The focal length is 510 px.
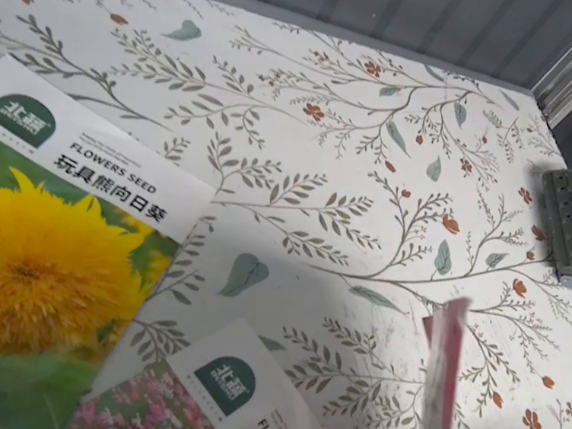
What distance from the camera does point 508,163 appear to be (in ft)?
1.519

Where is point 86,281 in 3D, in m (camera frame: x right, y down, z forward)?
(-0.084, 0.030, 0.260)

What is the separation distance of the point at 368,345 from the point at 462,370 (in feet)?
0.233

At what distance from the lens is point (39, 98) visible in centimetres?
30.4

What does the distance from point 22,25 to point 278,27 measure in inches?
6.48

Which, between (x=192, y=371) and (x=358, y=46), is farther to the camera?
(x=358, y=46)

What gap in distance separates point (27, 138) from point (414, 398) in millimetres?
233

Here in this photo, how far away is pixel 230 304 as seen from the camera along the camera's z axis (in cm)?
28.0

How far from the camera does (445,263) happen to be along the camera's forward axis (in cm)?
35.8

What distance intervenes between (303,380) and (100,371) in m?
0.092

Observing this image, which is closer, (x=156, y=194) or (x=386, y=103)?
(x=156, y=194)

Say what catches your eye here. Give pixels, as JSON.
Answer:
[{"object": "pink hollyhock seed packet", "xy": [444, 421]}]

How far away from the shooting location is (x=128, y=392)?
0.794ft

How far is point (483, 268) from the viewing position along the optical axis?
371 millimetres

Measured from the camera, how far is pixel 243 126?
0.352 metres

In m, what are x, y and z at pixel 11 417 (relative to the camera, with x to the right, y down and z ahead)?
(-0.099, 0.073, 0.221)

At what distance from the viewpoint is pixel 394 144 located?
0.406 meters

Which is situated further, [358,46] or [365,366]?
[358,46]
